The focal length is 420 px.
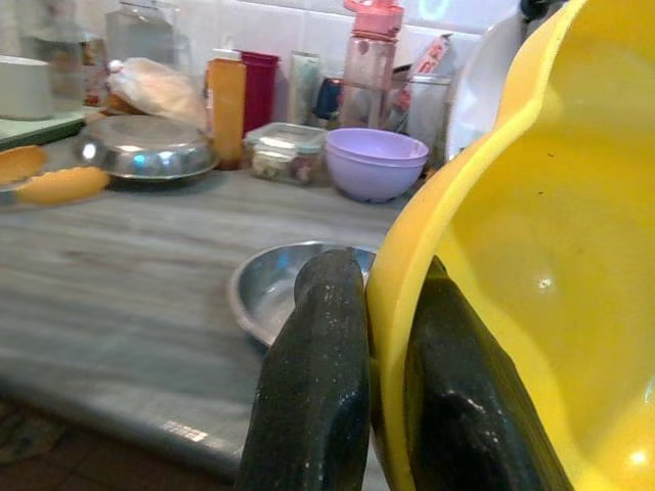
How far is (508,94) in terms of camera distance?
0.256 ft

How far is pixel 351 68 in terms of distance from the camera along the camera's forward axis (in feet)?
2.103

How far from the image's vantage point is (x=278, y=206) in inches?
20.53

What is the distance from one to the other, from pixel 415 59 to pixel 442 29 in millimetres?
68

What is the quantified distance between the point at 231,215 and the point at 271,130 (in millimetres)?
212

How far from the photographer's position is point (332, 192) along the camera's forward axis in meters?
0.595

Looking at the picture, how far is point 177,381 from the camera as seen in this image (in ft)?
0.807

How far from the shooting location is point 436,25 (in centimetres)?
74.5

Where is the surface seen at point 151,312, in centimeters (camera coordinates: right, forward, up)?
(-12.6, 29.8, -5.3)

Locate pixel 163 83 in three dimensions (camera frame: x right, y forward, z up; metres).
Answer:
(-0.245, 0.622, 0.233)

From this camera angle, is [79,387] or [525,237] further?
[79,387]

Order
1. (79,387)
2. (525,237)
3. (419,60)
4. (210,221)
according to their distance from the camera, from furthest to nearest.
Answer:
1. (419,60)
2. (210,221)
3. (79,387)
4. (525,237)

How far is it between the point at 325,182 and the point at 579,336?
1.673ft

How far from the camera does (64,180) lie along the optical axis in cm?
43.0

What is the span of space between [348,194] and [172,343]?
360 millimetres

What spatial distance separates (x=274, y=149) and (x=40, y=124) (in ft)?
1.257

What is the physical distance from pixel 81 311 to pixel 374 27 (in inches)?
21.02

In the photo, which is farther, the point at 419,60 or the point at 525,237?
the point at 419,60

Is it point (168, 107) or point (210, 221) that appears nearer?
point (210, 221)

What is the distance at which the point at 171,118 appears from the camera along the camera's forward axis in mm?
599

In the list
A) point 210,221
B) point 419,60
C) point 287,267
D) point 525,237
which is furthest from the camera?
point 419,60

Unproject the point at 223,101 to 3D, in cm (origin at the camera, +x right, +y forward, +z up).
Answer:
(-14.7, 58.9, 19.5)

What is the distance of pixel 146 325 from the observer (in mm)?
285
